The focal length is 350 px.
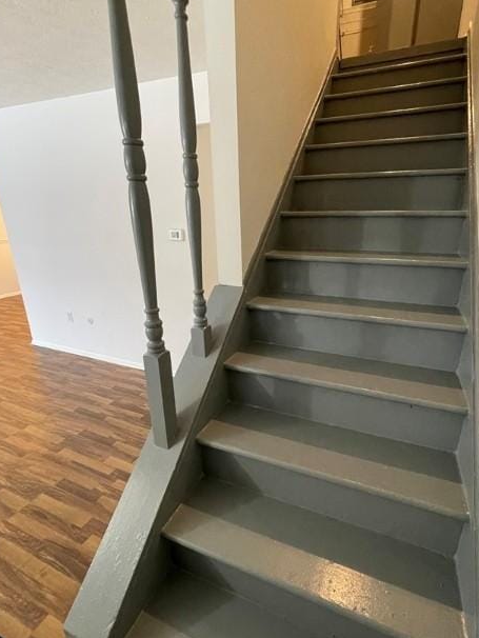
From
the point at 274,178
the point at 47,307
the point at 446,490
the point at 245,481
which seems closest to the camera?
the point at 446,490

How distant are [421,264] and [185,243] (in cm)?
186

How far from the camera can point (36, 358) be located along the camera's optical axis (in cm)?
389

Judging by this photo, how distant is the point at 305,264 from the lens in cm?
157

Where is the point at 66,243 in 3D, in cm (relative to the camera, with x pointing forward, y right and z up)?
(352, -167, 73)

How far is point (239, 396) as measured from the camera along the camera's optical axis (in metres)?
1.38

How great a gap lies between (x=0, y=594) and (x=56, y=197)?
3.06 m

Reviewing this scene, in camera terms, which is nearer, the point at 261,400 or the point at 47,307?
the point at 261,400

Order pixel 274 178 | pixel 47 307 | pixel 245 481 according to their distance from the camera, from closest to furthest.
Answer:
pixel 245 481 < pixel 274 178 < pixel 47 307

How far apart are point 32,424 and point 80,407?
0.33 m

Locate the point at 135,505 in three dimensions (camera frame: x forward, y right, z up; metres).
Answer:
(1.07, -0.31, -0.56)

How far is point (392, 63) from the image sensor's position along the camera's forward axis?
2.43 m

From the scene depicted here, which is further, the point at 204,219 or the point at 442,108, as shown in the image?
the point at 204,219

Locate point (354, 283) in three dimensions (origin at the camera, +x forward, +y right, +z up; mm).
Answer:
(1473, 494, 151)

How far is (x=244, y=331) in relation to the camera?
1476 mm

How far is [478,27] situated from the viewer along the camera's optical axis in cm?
188

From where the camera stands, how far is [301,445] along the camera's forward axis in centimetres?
114

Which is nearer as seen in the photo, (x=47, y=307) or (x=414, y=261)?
(x=414, y=261)

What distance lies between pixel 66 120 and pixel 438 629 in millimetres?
3822

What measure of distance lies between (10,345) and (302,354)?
417 centimetres

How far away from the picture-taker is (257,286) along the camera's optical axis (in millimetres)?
1564

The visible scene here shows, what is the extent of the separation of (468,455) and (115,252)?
3.02 meters

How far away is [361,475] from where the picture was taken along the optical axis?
100 cm
